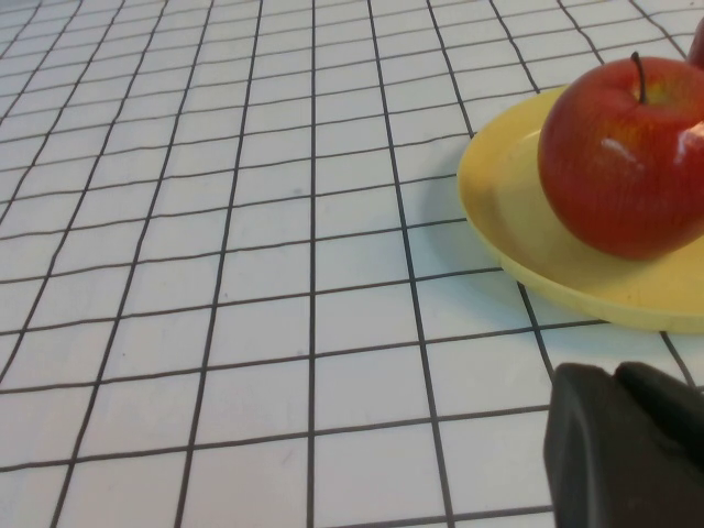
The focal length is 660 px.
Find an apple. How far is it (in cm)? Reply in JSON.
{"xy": [622, 134], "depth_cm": 25.4}
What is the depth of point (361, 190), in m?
0.38
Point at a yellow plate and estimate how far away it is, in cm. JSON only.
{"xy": [649, 296], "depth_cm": 28.6}
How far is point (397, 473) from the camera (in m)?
0.25
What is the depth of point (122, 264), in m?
0.37
